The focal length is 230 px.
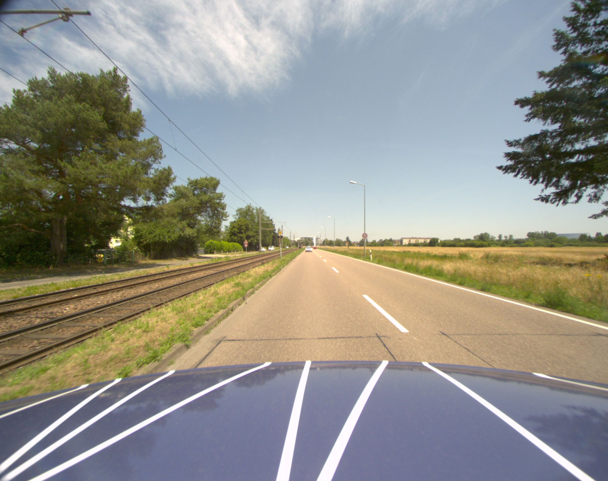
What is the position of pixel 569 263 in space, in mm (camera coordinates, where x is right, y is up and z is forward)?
(22453, -1921, 18631)

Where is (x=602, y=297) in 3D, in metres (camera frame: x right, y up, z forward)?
(7.51, -1.43, 5.49)

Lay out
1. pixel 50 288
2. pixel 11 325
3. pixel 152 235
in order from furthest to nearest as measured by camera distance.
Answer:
1. pixel 152 235
2. pixel 50 288
3. pixel 11 325

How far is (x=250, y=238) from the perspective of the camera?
223ft

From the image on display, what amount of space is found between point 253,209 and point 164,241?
167ft

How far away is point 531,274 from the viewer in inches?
312

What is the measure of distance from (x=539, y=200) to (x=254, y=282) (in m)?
23.5

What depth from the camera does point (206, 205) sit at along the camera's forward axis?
35035mm

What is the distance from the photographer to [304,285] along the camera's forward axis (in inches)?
374

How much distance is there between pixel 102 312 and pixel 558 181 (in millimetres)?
23209

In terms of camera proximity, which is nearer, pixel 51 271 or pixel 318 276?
pixel 318 276

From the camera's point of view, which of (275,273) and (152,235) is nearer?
(275,273)

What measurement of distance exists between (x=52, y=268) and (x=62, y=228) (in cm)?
301

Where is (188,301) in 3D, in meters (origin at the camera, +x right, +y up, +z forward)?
(-4.24, -2.23, 8.39)

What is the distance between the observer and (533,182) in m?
17.2

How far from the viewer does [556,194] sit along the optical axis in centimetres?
1691

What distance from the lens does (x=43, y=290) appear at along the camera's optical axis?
9599 mm

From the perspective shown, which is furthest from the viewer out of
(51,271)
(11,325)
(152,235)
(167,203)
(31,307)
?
(152,235)

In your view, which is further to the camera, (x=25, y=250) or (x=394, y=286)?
(x=25, y=250)

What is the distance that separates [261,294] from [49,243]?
21846mm

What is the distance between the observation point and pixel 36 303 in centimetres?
814

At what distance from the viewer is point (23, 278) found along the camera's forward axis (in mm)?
14498

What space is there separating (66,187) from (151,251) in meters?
15.8
